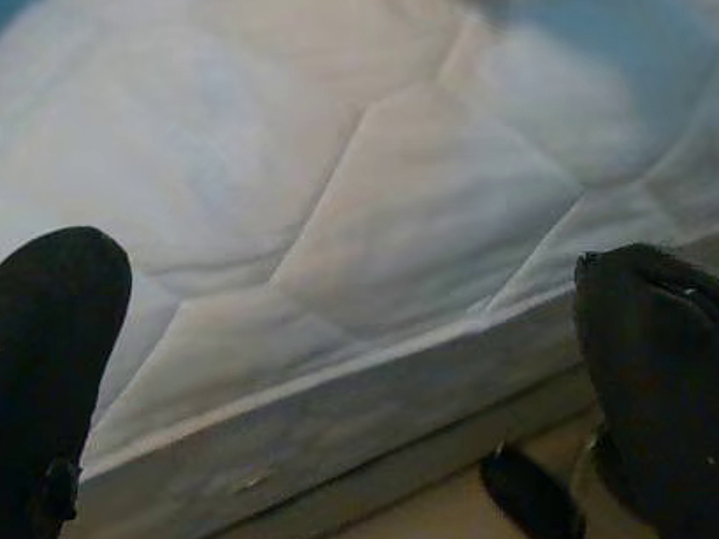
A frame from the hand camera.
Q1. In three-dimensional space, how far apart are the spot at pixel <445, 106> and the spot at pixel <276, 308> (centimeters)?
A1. Best guess: 11.2cm.

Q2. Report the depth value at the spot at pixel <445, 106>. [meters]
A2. About 0.306m.

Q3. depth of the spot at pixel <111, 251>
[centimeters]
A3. It's about 9.3cm away.

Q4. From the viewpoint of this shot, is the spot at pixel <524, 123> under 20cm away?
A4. no

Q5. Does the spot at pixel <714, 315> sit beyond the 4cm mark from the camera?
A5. yes

